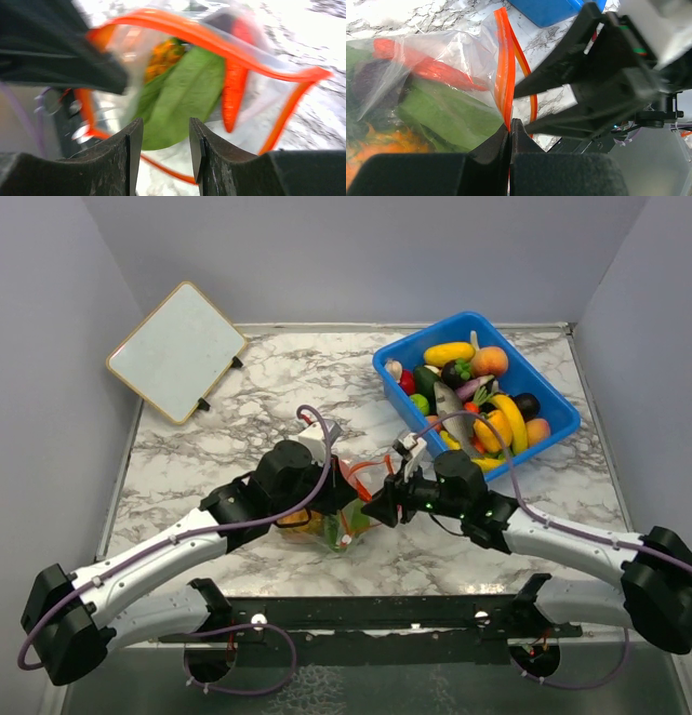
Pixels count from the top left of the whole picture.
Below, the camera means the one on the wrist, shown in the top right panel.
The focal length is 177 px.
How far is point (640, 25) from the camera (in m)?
0.127
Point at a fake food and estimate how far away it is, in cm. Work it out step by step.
Position in the image: (448, 114)
Endpoints: (434, 144), (462, 92)
Apparent size = √((462 − 434)² + (144 − 92)²) = 59 px
Actual size ≈ 7.5 cm
Depth = focal length × actual size ÷ apparent size = 177 × 7.5 ÷ 59 = 22.5 cm
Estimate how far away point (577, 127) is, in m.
0.170
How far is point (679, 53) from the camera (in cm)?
11.8
